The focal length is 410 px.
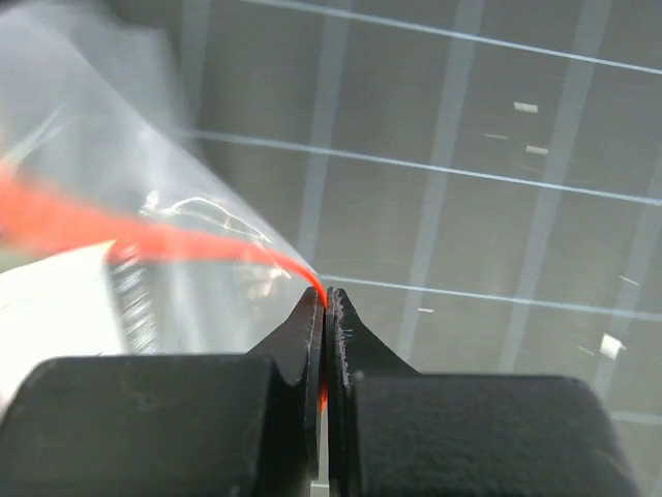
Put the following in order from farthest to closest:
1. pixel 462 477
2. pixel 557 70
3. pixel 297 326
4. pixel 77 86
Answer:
pixel 557 70 > pixel 77 86 > pixel 297 326 > pixel 462 477

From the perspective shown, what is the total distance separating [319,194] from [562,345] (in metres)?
0.277

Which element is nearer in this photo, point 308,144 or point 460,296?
point 308,144

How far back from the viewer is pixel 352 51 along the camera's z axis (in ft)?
1.063

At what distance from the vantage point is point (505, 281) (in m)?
0.373

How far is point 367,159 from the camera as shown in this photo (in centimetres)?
34.3

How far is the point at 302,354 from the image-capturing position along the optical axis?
0.086m

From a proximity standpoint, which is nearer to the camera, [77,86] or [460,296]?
[77,86]

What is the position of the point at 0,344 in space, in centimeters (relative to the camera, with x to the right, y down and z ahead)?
(-27.4, 7.9, 33.1)

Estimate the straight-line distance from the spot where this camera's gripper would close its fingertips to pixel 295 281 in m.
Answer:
0.223

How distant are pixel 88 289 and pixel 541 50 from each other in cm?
43.0

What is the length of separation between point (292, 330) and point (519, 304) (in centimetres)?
33.7

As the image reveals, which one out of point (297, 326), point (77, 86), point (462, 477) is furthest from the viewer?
point (77, 86)

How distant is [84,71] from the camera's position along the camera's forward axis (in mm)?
312

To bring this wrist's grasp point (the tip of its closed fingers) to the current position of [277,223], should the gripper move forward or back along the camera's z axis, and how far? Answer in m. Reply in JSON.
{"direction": "forward", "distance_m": 0.199}

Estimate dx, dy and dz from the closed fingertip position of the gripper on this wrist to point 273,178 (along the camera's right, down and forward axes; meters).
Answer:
(-0.047, -0.076, 0.191)

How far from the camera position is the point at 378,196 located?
349 mm

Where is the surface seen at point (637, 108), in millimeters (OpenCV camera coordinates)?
(265, -121, 348)

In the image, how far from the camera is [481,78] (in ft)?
1.098

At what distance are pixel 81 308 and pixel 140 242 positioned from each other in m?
0.074

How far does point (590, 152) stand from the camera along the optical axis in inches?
13.91

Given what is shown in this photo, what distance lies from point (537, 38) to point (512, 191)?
12.5 centimetres

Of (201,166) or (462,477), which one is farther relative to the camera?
(201,166)

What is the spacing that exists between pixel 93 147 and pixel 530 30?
1.207ft

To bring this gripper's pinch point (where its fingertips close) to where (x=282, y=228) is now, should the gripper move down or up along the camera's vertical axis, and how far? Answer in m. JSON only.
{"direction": "up", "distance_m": 0.035}

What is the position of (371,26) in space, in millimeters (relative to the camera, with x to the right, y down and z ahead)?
(31, -177, 321)

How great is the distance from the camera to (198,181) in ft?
1.118
